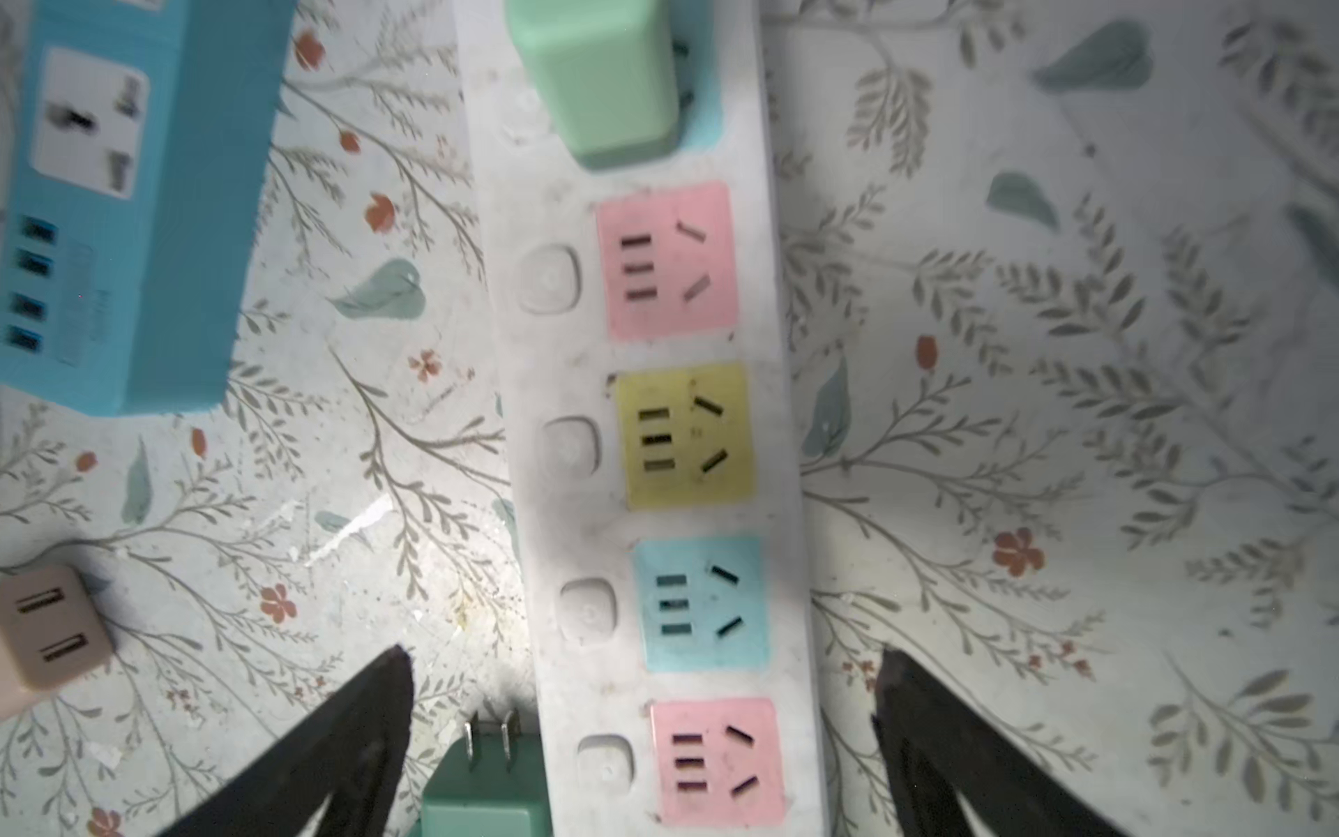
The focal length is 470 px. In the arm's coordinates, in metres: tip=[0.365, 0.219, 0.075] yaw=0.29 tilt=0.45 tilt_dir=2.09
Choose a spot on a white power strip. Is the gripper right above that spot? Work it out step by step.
White power strip: at (630, 259)
Going straight down, the gripper lands at: (652, 604)
Gap right in the picture ≈ -0.006 m
Gap up in the picture ≈ 0.085 m
Picture right, in the arm's axes = (cos(yaw), sin(yaw)) = (cos(0.29), sin(0.29)) = (0.958, 0.286)
Picture up, in the arm's axes = (-sin(yaw), cos(yaw)) = (-0.286, 0.958)
Move = gap right × picture right + gap up × picture up = -0.006 × (0.958, 0.286) + 0.085 × (-0.286, 0.958) = (-0.030, 0.080) m
New position = tip + move = (0.365, 0.219) + (-0.030, 0.080) = (0.335, 0.299) m
Distance to move = √((-0.030)² + 0.080²) = 0.085 m
Lined up (within 0.02 m)? 0.085 ≥ 0.02, so no
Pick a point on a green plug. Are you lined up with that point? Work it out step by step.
Green plug: at (597, 50)
Going straight down, the gripper lands at: (652, 604)
Gap right in the picture ≈ -0.006 m
Gap up in the picture ≈ 0.106 m
Picture right, in the arm's axes = (cos(yaw), sin(yaw)) = (cos(0.29), sin(0.29)) = (0.958, 0.286)
Picture up, in the arm's axes = (-sin(yaw), cos(yaw)) = (-0.286, 0.958)
Move = gap right × picture right + gap up × picture up = -0.006 × (0.958, 0.286) + 0.106 × (-0.286, 0.958) = (-0.036, 0.100) m
New position = tip + move = (0.365, 0.219) + (-0.036, 0.100) = (0.329, 0.319) m
Distance to move = √((-0.036)² + 0.100²) = 0.106 m
Lined up (within 0.02 m)? 0.106 ≥ 0.02, so no
